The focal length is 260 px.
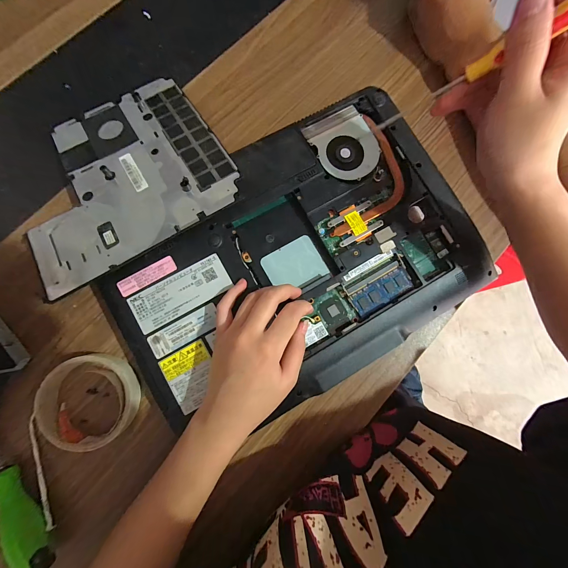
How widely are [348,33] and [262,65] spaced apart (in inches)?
5.00

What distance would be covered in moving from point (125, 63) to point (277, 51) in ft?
0.63

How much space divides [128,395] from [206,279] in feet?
0.45

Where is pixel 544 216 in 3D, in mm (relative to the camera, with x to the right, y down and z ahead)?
(206, -54, 207)

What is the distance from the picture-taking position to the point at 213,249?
0.872 ft

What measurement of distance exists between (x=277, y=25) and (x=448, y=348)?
3.889 feet

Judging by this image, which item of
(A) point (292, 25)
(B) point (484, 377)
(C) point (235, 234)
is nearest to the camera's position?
(C) point (235, 234)

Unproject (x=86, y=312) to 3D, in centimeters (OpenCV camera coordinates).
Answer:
(-21.4, 3.0, 28.4)

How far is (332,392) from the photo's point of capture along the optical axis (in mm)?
287

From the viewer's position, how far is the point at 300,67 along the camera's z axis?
0.34 metres

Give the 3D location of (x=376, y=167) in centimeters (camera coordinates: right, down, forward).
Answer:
(10.3, -13.0, 29.3)

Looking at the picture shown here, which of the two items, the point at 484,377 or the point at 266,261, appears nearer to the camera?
the point at 266,261

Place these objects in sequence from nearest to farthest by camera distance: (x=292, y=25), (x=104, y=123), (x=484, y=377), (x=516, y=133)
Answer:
1. (x=516, y=133)
2. (x=104, y=123)
3. (x=292, y=25)
4. (x=484, y=377)

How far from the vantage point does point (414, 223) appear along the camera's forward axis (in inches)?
11.59

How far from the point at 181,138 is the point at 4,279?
0.793 ft

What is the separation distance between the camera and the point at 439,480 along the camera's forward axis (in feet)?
0.67

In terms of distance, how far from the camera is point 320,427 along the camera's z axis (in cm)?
28.7

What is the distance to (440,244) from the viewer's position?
0.953 feet

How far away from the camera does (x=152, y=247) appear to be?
0.824 ft

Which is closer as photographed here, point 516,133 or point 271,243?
point 516,133

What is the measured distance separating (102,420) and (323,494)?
0.23 m

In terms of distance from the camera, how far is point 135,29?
33.5 centimetres

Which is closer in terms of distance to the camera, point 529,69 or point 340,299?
point 529,69
